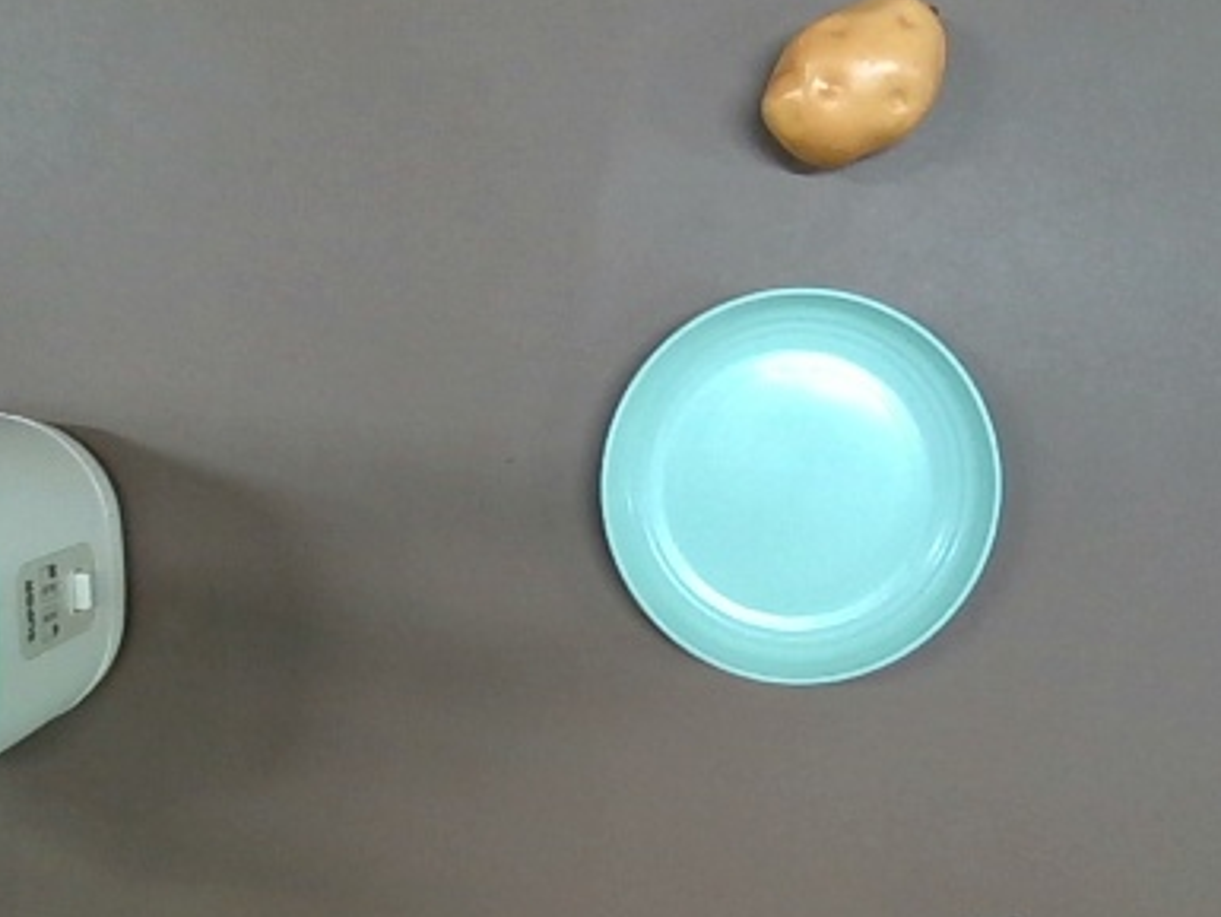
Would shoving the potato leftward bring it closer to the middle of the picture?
yes
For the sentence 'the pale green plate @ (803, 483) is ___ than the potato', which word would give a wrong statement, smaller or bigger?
smaller
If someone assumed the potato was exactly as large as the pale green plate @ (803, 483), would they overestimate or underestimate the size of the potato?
overestimate
